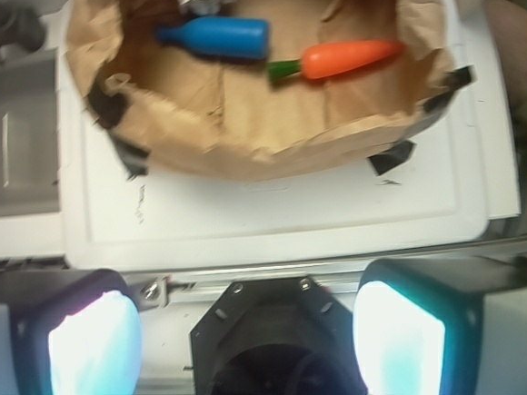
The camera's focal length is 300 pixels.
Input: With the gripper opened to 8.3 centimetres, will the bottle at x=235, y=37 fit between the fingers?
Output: yes
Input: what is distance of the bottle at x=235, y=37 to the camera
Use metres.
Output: 0.260 metres
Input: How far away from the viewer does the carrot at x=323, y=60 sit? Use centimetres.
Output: 26.0 centimetres
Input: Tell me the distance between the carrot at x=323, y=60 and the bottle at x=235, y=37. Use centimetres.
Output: 7.9 centimetres
